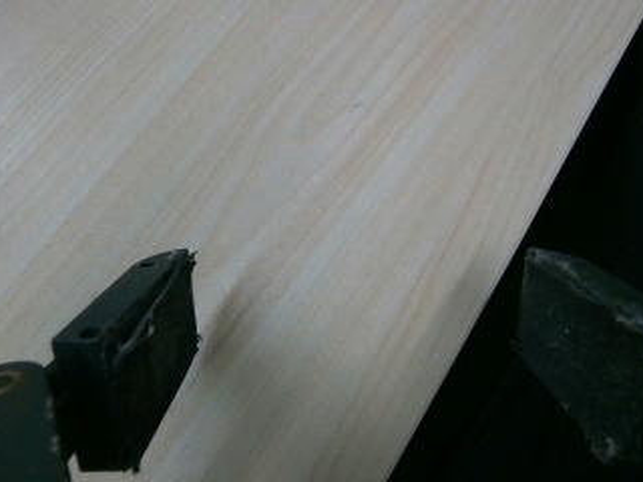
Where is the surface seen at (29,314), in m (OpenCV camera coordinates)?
(-0.078, 0.020, 0.115)

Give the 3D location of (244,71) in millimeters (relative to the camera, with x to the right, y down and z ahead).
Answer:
(-24, -54, 138)

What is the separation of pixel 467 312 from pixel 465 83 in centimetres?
7.0

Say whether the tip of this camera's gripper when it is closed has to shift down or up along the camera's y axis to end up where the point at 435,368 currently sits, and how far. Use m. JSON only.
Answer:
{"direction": "down", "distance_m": 0.023}

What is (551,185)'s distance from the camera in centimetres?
11.9

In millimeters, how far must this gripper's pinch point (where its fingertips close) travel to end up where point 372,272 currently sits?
4

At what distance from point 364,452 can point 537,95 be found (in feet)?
0.363

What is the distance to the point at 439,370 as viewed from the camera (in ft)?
0.344

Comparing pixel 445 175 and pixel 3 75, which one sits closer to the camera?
pixel 445 175

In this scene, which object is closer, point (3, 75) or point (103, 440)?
point (103, 440)

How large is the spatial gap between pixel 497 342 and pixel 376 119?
70 mm

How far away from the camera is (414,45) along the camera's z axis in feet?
0.450

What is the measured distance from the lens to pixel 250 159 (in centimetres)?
12.7

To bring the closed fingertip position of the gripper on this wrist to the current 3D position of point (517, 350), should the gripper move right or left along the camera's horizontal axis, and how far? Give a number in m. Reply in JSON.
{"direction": "right", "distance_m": 0.037}

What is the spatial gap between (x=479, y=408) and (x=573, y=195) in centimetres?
6.3

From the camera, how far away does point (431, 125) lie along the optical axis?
12.7 centimetres

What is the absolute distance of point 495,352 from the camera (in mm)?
106

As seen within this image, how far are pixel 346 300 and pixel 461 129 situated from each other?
0.198 feet

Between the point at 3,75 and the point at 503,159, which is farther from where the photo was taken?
the point at 3,75

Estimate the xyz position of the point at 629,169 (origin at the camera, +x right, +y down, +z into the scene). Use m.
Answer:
(0.086, -0.020, 0.121)

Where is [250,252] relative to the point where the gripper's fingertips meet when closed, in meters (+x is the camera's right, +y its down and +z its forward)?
(-0.029, -0.005, 0.004)

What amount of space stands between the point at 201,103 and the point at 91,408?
9.8cm

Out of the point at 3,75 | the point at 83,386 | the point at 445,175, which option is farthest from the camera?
the point at 3,75

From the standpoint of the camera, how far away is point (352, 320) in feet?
0.361

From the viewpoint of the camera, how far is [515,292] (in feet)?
0.362

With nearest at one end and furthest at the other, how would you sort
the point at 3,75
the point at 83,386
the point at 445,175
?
the point at 83,386, the point at 445,175, the point at 3,75

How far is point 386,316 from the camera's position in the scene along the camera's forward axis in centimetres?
11.0
